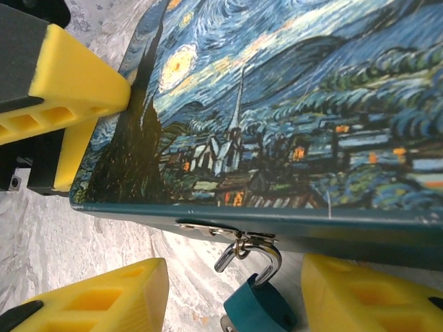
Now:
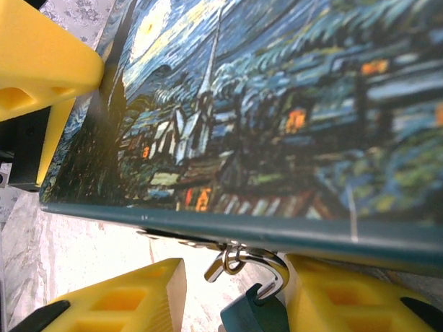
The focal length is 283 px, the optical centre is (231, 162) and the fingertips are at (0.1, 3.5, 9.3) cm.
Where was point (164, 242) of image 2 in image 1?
[166, 241]
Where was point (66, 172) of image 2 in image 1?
[100, 178]
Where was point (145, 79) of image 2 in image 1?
[178, 110]
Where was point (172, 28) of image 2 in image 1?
[200, 72]
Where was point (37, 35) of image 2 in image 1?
[87, 66]
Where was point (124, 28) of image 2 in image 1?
[148, 60]
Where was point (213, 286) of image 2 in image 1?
[218, 276]
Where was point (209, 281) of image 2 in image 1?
[218, 271]
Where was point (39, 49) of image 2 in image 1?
[85, 77]
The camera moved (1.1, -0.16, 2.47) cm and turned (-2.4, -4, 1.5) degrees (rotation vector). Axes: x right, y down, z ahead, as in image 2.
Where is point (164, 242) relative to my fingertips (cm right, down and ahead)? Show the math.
Same point in image 1: (166, 241)
Lens distortion: small
With the camera's turn undone = (166, 241) rotated by (2.4, 4, -1.5) degrees = (189, 229)
Disparity in x = 189 − 164 = 25 px
Pixels from centre = 189 − 231 = -42 px
Depth = (focal length × move right − pixels from centre × move ahead) ÷ disparity = (283 × 1.1 − (-42) × 2.47) ÷ 25 = (311.3 − (-103.74)) ÷ 25 = 415.04 ÷ 25 = 16.6 cm
Right of the camera = (x − centre x) × depth ÷ focal length = (164 − 231) × 16.6 ÷ 283 = -3.9 cm
Down from the camera = (y − centre y) × depth ÷ focal length = (242 − 162) × 16.6 ÷ 283 = 4.7 cm
From the fingertips = (right, down, depth) − fingertips = (-3.9, 4.7, 16.6) − (0.1, 3.5, 9.3) = (-4.0, 1.2, 7.3) cm
Would the fingertips close on that exact spot? no
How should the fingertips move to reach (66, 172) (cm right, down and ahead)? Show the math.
Same point in image 1: (100, 178)
Lens distortion: small
With the camera's turn undone = (100, 178) rotated by (2.4, 4, -1.5) degrees = (124, 169)
Disparity in x = 124 − 66 = 58 px
Pixels from centre = 124 − 231 = -107 px
Depth = (focal length × move right − pixels from centre × move ahead) ÷ disparity = (283 × 1.1 − (-107) × 2.47) ÷ 58 = (311.3 − (-264.29)) ÷ 58 = 575.59 ÷ 58 = 9.9 cm
Right of the camera = (x − centre x) × depth ÷ focal length = (66 − 231) × 9.9 ÷ 283 = -5.8 cm
Down from the camera = (y − centre y) × depth ÷ focal length = (172 − 162) × 9.9 ÷ 283 = 0.3 cm
From the fingertips = (right, down, depth) − fingertips = (-5.8, 0.3, 9.9) − (0.1, 3.5, 9.3) = (-5.9, -3.2, 0.6) cm
Would the fingertips close on that exact spot? no
